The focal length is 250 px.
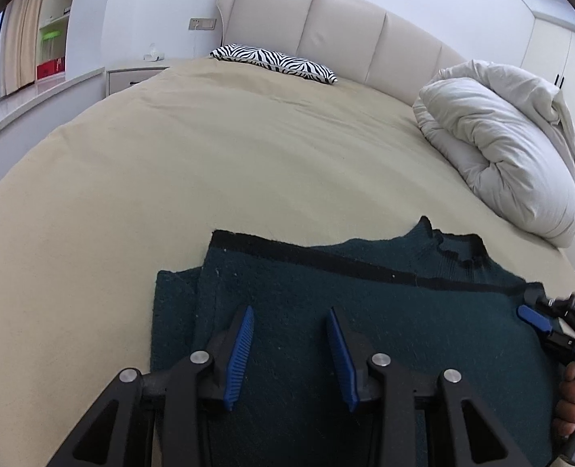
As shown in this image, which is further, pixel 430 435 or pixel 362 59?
pixel 362 59

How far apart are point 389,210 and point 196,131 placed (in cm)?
23.7

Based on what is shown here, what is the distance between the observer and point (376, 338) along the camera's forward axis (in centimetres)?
11.8

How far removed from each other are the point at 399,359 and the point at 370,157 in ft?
1.00

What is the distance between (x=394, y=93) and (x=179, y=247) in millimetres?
1608

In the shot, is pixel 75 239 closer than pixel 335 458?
No

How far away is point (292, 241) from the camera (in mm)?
170

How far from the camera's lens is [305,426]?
79mm

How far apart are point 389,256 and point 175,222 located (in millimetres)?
155

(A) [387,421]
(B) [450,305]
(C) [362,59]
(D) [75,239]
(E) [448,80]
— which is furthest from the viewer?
(C) [362,59]

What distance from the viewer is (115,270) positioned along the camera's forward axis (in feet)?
0.38

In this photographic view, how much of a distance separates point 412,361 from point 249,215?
0.474 feet

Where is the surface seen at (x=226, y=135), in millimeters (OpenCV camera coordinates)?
(-72, -116, 271)

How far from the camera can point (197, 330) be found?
0.10 meters

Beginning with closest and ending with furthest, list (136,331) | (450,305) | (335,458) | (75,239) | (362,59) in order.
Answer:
(335,458) < (136,331) < (75,239) < (450,305) < (362,59)

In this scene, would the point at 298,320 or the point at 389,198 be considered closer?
the point at 298,320

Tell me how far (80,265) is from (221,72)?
2.033ft

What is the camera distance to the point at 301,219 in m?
0.19

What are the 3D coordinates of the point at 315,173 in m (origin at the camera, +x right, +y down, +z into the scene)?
(0.030, -0.063, 0.255)

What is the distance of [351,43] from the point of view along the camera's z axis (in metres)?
1.07

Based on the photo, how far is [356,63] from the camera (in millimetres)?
1152

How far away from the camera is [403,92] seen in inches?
49.35

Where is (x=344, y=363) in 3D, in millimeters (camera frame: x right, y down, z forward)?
(20, 46, 77)
